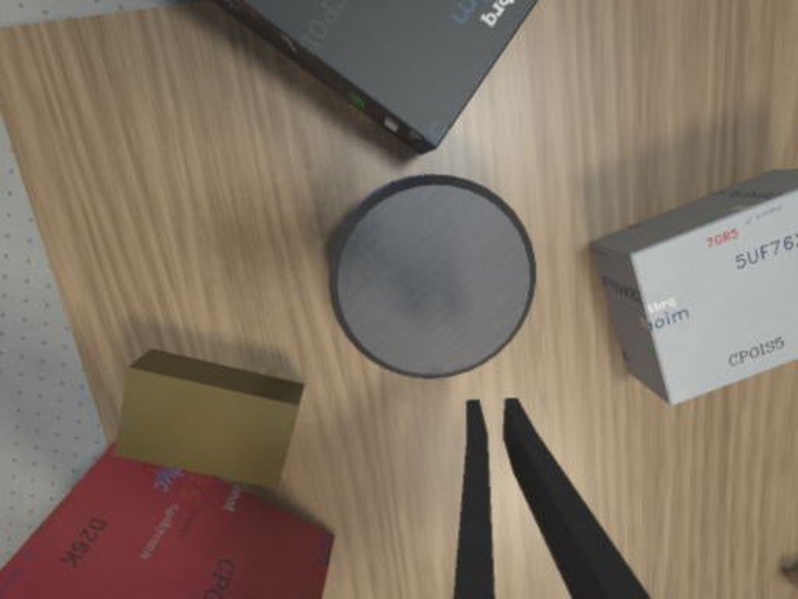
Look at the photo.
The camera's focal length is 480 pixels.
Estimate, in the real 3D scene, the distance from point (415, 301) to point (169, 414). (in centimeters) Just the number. 12
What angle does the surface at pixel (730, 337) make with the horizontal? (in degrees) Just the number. 0
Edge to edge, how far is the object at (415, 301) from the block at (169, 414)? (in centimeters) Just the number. 4
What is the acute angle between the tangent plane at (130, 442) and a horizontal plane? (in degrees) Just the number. 0
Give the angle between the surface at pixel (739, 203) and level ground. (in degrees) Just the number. 89
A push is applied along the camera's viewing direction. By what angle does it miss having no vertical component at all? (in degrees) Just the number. 75
